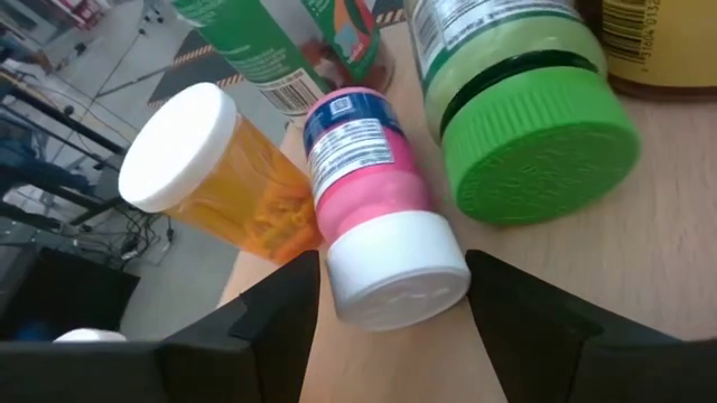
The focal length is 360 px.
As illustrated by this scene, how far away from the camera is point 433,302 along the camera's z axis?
0.10 meters

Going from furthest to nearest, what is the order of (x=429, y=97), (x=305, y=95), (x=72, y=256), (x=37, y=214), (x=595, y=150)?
(x=37, y=214) → (x=72, y=256) → (x=305, y=95) → (x=429, y=97) → (x=595, y=150)

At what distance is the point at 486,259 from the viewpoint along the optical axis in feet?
0.32

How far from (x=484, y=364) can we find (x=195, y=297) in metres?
1.83

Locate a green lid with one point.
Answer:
[527, 123]

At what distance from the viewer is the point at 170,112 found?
0.12m

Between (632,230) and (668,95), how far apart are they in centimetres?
4.2

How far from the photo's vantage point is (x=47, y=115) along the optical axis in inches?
91.32

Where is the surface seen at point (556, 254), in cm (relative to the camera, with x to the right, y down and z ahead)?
(5.6, 1.4, 10.3)

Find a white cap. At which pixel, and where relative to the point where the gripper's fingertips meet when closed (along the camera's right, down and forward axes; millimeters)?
[397, 266], offset (-2, -4, -23)

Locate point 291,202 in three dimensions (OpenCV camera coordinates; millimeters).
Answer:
(-24, -1, 127)

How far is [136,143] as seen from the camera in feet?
0.39

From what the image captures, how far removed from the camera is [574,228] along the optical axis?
104mm

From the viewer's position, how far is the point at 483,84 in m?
0.09

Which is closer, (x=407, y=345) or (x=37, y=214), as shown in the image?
(x=407, y=345)

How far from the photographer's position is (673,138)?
10.1cm

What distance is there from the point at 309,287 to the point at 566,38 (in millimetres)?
86

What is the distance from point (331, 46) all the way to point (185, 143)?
0.07 meters

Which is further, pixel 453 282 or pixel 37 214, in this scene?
pixel 37 214
